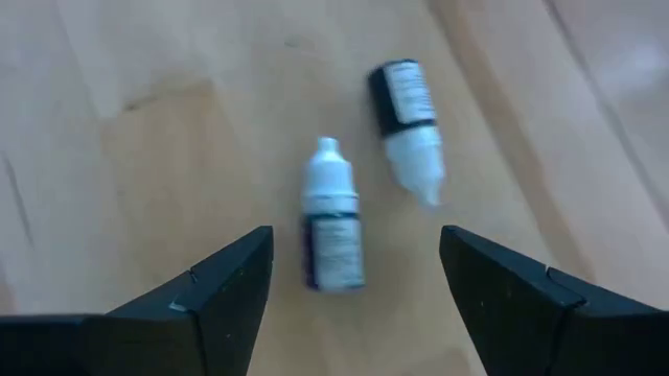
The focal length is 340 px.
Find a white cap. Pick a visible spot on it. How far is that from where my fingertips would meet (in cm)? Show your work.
Where the fingertips would meet: pixel (366, 243), depth ~ 10.9 cm
White cap: pixel (328, 181), depth ~ 10.6 cm
Forward = object depth - fingertip depth = 10.6 - 10.9 = -0.3 cm
Right of the fingertips ~ -1.2 cm
Down from the fingertips ~ -2.0 cm
Total distance = sqrt(forward**2 + right**2 + down**2) = sqrt((-0.3)**2 + (-1.2)**2 + (-2.0)**2) = 2.4 cm
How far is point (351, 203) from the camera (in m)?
0.106
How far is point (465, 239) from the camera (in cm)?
9.7
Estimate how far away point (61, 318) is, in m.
0.035
